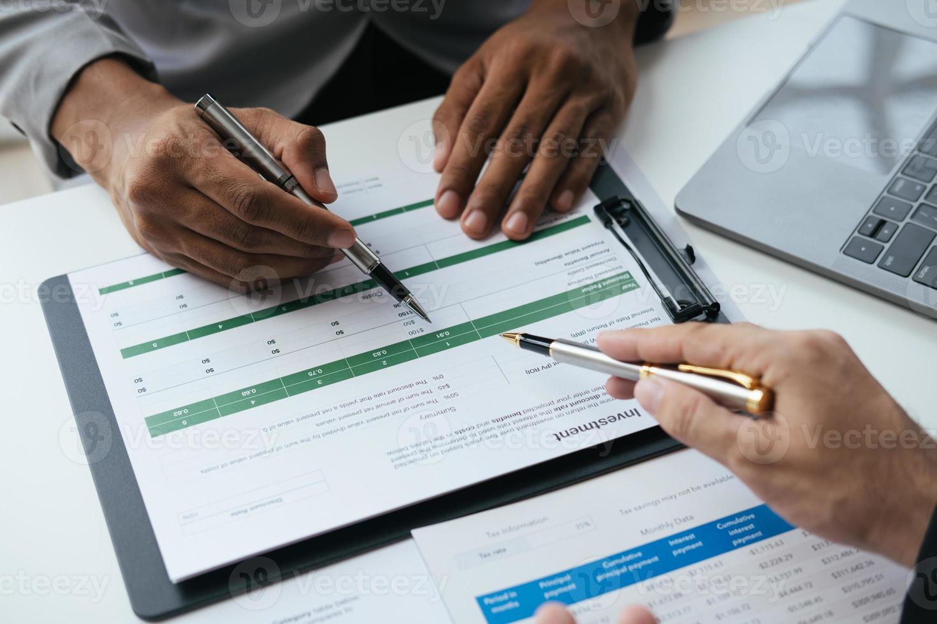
* **the metal clipboard clip at (x=660, y=260) z distance from camera (cm):** 58
* **the spot at pixel (x=925, y=405) distance from viewpoint (cm):** 52
* **depth reading for the white paper document at (x=355, y=368) (cm):** 53
* **the spot at pixel (x=340, y=327) z-depth (cm):** 55
* **farther of the pen clip at (x=723, y=375) and the spot at pixel (x=253, y=211):** spot at pixel (x=253, y=211)
* **Euclidean distance the metal clipboard clip at (x=660, y=260) to the white paper document at (x=355, y=368) (cm):** 18
* **spatial distance the pen clip at (x=723, y=375) to the silver pen at (x=681, y=373) (cm):** 2
